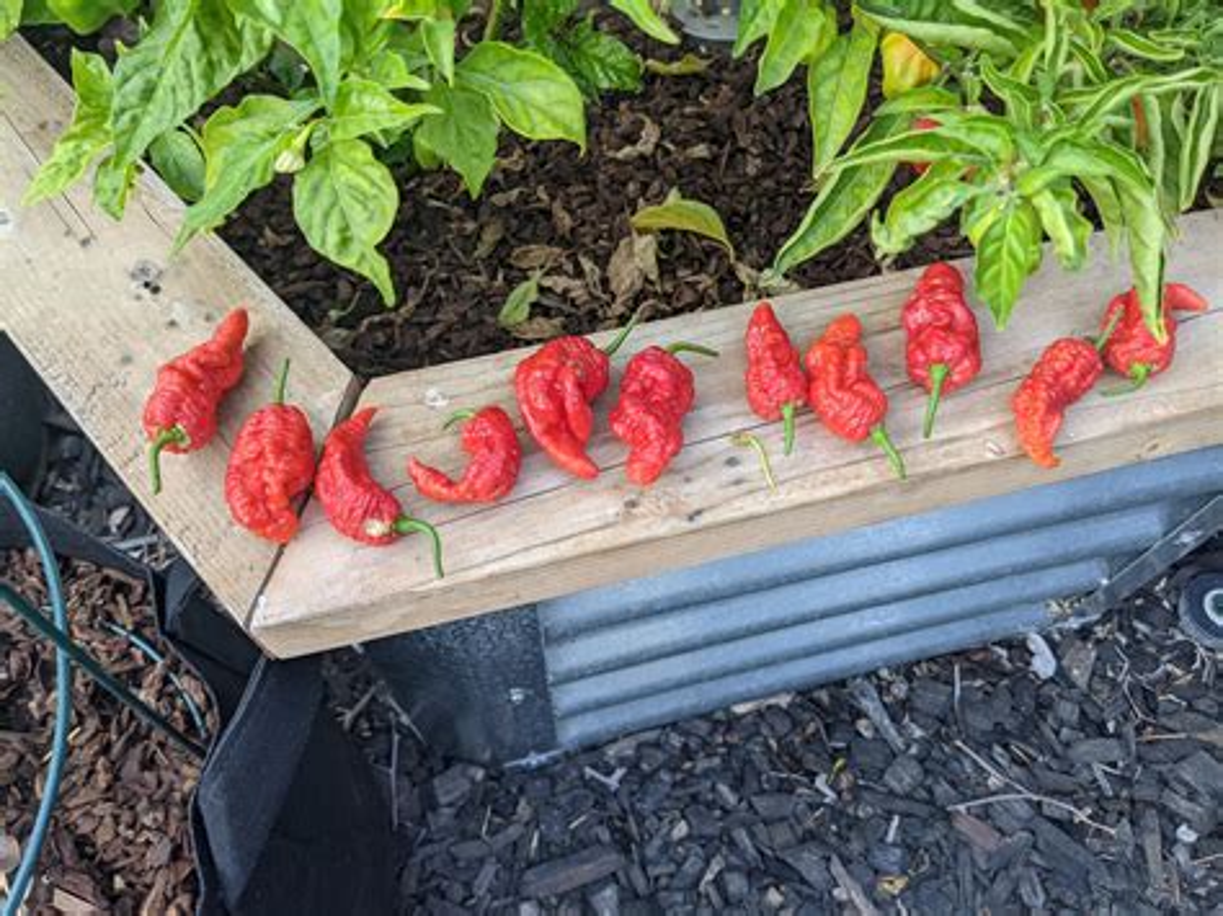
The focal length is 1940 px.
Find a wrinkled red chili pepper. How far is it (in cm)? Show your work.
Location: (194, 393)
Edge pixels: (153, 491), (243, 310)
Size in the image = √((243 − 153)² + (491 − 310)²) = 202 px
Physical size ≈ 8.0 cm
Distance from the camera = focal length × physical size / size in the image = 1940 × 8.0 / 202 = 76.8 cm
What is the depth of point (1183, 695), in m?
1.052
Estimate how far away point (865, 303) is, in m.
0.830
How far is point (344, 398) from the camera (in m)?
0.797
